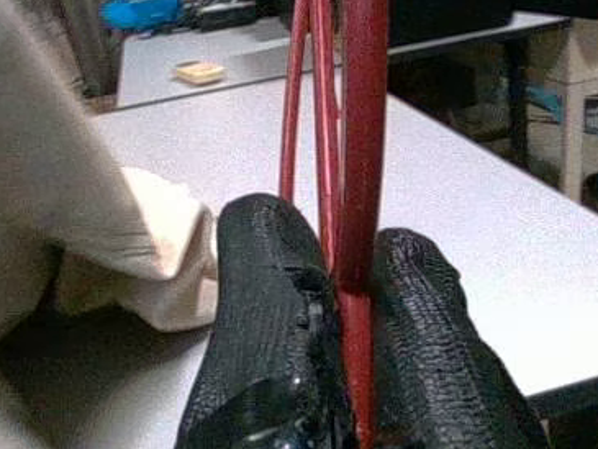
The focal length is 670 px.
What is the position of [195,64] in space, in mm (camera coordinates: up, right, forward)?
(244, -160, 998)

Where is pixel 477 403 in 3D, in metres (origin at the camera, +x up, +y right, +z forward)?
(-0.017, 0.016, 0.063)

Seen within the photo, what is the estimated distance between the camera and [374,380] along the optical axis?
69mm

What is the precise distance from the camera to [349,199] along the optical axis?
72 millimetres

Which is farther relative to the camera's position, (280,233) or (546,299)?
(546,299)

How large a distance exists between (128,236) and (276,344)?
25.6 centimetres

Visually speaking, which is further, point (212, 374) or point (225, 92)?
point (225, 92)

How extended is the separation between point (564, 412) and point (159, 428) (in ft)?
0.600

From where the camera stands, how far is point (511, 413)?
0.063 metres

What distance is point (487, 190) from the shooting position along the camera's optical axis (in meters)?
0.483

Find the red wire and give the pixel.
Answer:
(359,102)

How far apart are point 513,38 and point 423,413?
1002 mm

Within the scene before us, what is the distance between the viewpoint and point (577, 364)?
30.9 cm

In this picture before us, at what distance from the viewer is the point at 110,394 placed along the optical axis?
1.052 ft

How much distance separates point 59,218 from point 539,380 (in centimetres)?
22.3

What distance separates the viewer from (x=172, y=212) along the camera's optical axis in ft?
1.144

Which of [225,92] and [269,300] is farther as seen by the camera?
[225,92]

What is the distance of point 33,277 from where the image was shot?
341 millimetres
